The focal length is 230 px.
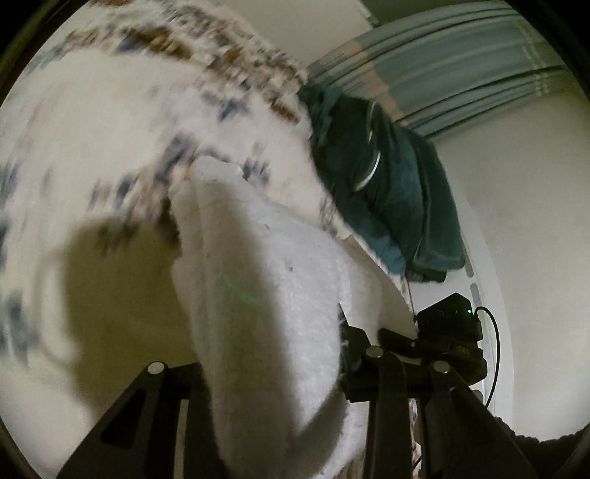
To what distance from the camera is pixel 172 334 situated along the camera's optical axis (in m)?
0.16

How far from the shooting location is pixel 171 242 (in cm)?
19.1

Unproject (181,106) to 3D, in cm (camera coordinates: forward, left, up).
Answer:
(23.9, 15.7, 19.6)

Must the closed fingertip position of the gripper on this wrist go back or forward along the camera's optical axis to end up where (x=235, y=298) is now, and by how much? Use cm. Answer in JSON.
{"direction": "back", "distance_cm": 5.0}

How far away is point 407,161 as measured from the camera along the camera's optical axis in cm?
62.3

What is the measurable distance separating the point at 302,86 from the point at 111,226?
0.75m

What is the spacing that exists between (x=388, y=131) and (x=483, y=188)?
931 mm

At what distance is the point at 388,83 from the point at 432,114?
371 mm

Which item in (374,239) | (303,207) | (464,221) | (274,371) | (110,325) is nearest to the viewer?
(274,371)

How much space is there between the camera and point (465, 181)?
1039 mm

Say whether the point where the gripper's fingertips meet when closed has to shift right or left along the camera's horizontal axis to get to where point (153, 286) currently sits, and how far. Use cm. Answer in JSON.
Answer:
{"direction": "left", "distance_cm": 12.1}

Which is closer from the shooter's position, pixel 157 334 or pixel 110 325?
pixel 110 325

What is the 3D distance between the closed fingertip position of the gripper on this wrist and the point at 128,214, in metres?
0.17

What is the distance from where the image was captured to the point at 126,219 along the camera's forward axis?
0.16 meters

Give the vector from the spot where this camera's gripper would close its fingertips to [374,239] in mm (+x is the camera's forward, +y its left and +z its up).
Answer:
(483, -226, 59)

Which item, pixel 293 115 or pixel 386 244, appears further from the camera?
pixel 386 244

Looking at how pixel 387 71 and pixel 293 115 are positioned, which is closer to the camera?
pixel 293 115

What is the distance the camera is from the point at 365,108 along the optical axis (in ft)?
1.79

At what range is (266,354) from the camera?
0.227ft

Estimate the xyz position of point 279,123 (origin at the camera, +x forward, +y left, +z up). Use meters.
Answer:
(0.439, 0.034, 0.272)

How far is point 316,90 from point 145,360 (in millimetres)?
800

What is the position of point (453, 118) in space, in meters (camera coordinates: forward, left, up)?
(1.044, -1.054, 0.863)

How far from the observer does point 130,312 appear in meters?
0.14

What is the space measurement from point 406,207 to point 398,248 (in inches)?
5.71

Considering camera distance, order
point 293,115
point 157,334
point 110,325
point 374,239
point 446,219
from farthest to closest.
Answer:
point 446,219
point 374,239
point 293,115
point 157,334
point 110,325

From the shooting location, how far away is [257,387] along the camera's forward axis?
6.4 cm

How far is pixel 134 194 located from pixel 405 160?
699 millimetres
